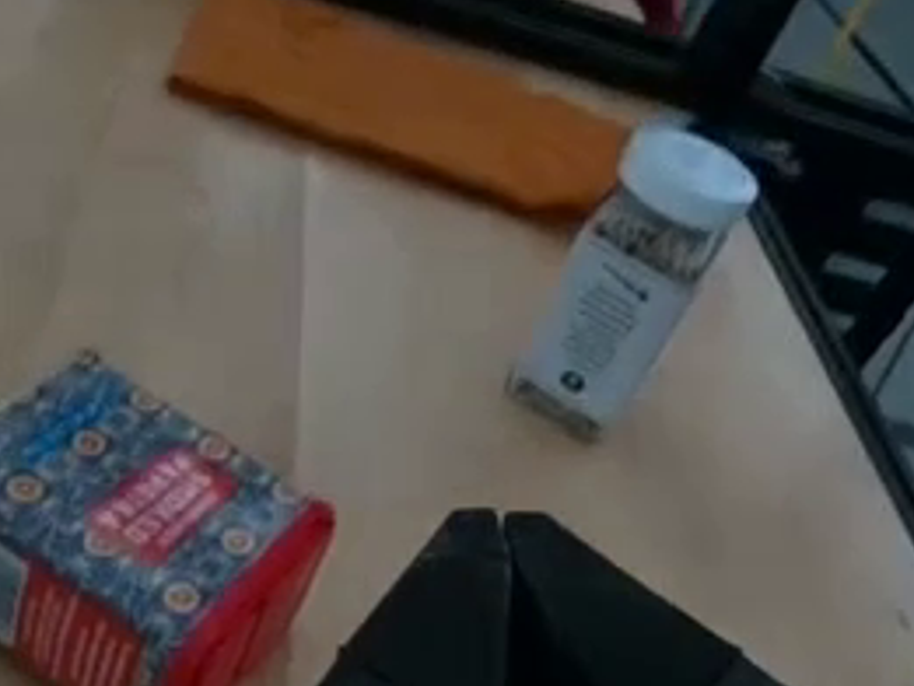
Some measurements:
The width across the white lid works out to 4.3 cm.
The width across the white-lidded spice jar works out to 4.2 cm.
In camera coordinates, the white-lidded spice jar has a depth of 37.1 cm.
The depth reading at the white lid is 36.0 cm.
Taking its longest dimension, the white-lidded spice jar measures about 11.0 cm.
